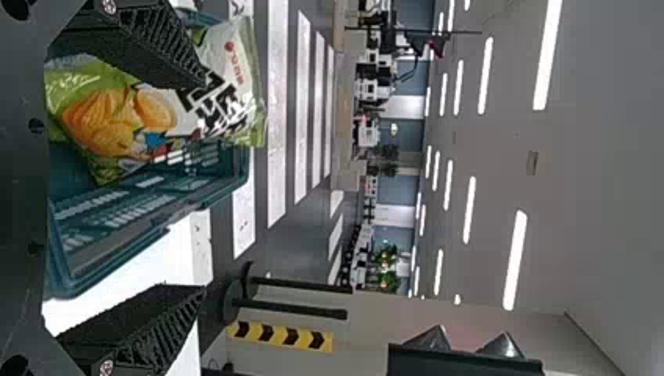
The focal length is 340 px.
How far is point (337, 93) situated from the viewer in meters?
6.755

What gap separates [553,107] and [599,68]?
70.8 centimetres

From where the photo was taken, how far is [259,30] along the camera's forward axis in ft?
8.928

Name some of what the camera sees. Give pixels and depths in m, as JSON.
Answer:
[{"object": "bag", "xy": [227, 77], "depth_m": 0.350}]

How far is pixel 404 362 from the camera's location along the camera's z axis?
1.644m

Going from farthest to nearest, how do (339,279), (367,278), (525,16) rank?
1. (367,278)
2. (339,279)
3. (525,16)

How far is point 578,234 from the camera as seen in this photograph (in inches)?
109.88

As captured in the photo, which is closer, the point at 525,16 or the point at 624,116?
the point at 624,116

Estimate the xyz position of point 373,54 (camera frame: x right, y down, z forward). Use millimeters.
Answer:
(1062, -3407, 8713)

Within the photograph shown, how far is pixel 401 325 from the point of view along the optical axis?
2.671m

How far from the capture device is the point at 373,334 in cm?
254.1

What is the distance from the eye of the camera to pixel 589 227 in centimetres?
265.5

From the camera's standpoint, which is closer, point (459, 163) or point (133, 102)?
point (133, 102)

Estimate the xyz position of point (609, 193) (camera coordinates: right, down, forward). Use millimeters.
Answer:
(2015, 51, 2439)

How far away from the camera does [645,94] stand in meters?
2.172

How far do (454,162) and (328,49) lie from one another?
4194 millimetres

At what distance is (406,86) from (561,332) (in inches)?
507.38

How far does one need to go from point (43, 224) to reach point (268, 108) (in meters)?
3.062
